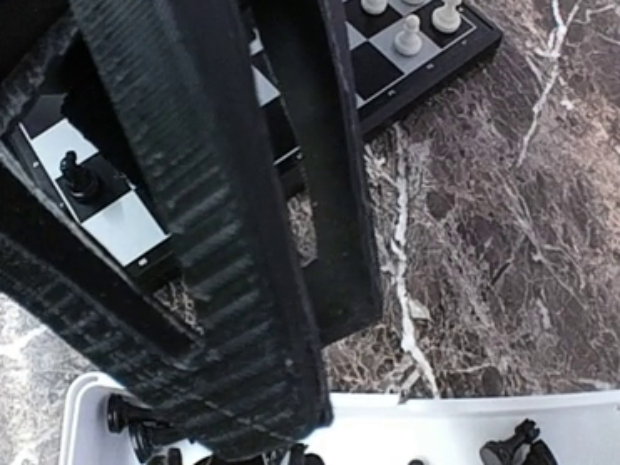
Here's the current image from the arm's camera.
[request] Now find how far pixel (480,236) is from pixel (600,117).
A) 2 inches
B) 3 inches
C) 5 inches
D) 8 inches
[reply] C)
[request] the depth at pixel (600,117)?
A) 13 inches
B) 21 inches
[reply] A)
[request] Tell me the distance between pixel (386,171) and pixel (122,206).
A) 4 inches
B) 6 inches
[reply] B)
